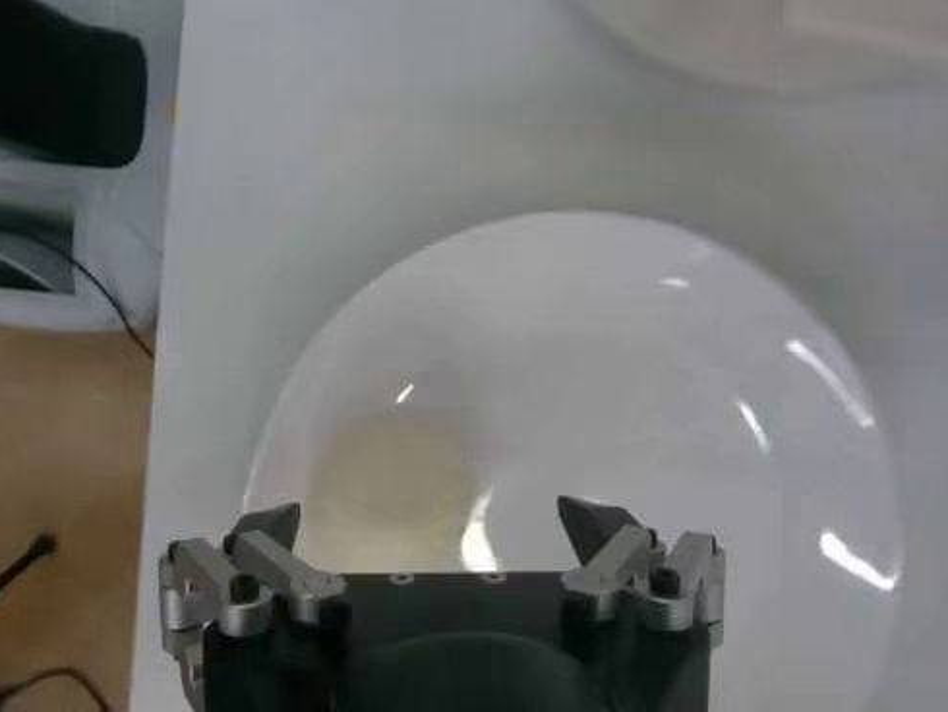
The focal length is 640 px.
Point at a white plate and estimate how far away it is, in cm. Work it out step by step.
Pixel: (651, 366)
Endpoints: (322, 333), (900, 545)
Apparent span = √((900 - 322)² + (545 - 333)²) = 616 px
True span ≈ 28.3 cm
Distance = focal length · true span / apparent span = 640 · 28.3 / 616 = 29.4 cm
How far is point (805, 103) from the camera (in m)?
0.31
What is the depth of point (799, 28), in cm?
30.5
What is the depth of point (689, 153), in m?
0.32
